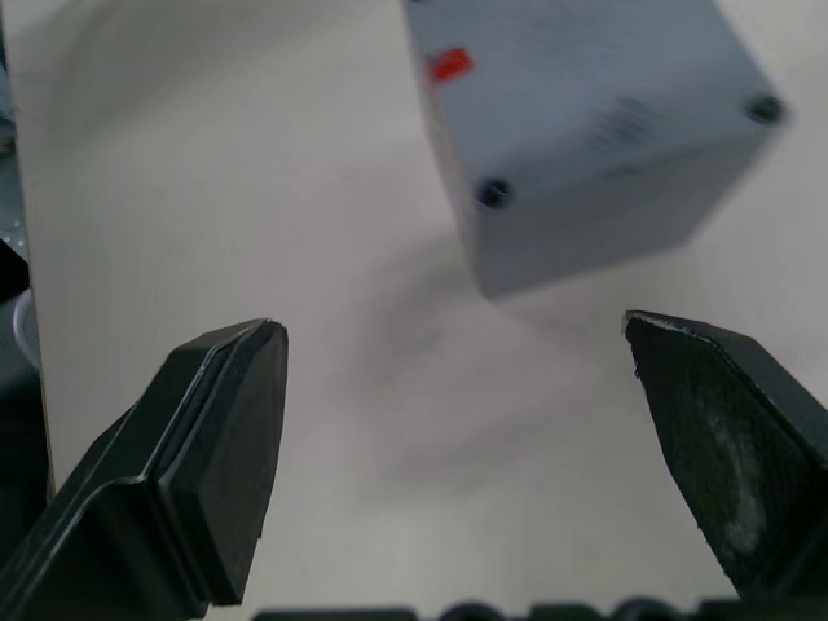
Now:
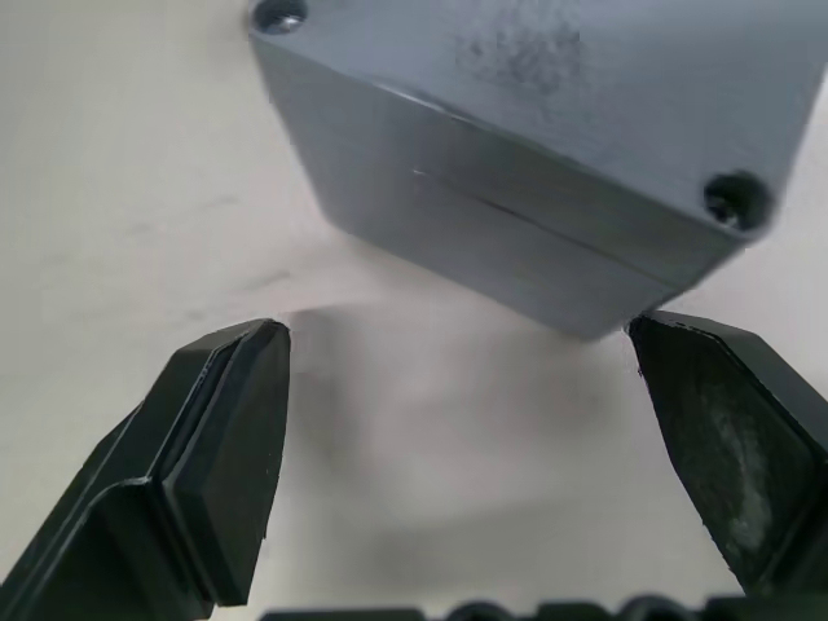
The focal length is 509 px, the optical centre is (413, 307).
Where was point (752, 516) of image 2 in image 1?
on the gripper
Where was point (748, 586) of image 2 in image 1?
on the gripper
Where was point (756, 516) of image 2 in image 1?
on the gripper
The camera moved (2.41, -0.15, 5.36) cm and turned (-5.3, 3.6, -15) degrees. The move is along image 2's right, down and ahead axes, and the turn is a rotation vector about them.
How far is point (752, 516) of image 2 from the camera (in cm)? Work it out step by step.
Same point in image 1: it moves with the camera, so can't triangulate
Depth by eye ≈ 6.6 cm
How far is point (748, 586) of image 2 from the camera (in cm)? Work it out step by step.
Same point in image 1: it moves with the camera, so can't triangulate
Depth by eye ≈ 6.6 cm
